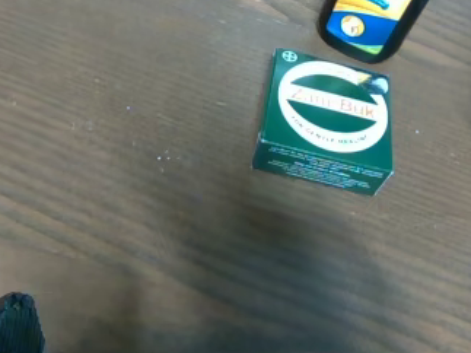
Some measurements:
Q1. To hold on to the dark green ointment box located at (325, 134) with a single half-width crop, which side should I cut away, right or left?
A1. Left.

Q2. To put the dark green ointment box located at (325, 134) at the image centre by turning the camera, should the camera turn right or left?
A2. Right.

